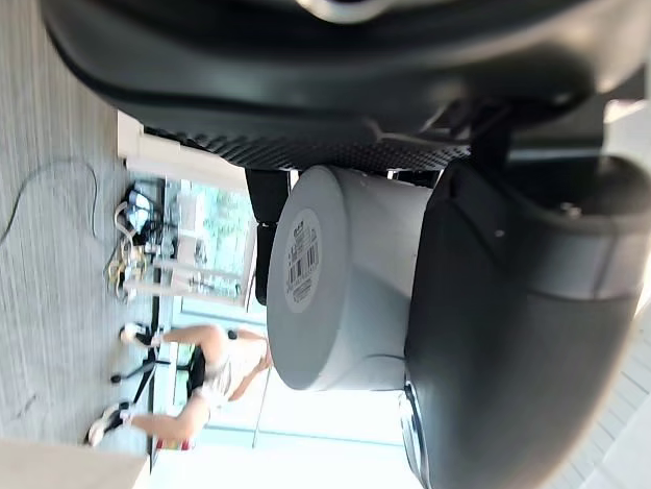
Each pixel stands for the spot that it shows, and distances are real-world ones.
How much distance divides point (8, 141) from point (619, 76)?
136.3 centimetres

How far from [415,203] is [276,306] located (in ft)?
0.176

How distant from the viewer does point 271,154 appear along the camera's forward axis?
93 millimetres

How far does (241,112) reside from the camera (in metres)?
0.050

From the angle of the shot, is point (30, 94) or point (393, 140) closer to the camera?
point (393, 140)

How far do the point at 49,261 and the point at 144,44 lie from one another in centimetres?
155.9

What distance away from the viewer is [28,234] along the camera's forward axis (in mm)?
1096

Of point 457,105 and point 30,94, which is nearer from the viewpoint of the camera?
point 457,105

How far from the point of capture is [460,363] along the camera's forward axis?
5.0cm

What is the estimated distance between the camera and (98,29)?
0.043m

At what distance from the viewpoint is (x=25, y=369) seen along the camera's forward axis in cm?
117.3

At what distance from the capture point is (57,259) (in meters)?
1.265

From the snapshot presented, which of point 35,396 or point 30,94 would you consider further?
point 35,396

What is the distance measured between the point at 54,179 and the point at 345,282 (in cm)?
149.7

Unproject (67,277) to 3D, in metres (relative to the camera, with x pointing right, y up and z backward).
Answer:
(-1.070, -0.141, -1.340)

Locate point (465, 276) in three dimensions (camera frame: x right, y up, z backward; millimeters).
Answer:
(24, -5, -50)

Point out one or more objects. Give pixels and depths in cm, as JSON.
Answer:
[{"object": "barcode sticker", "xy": [302, 257], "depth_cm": 8.9}]

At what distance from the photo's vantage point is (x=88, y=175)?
136.0 cm
